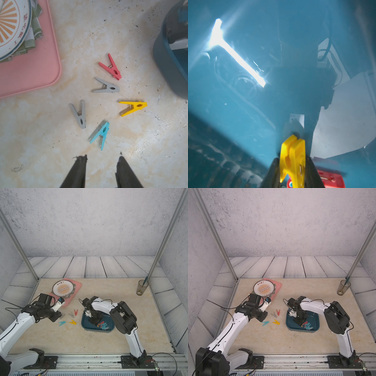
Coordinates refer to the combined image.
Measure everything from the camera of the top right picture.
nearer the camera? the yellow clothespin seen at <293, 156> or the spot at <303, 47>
the spot at <303, 47>
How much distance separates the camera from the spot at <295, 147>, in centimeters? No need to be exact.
7 cm
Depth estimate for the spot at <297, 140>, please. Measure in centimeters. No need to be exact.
8 cm
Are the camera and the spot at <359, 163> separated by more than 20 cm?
no
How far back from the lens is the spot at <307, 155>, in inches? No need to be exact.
3 in
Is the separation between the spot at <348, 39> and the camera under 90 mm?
yes
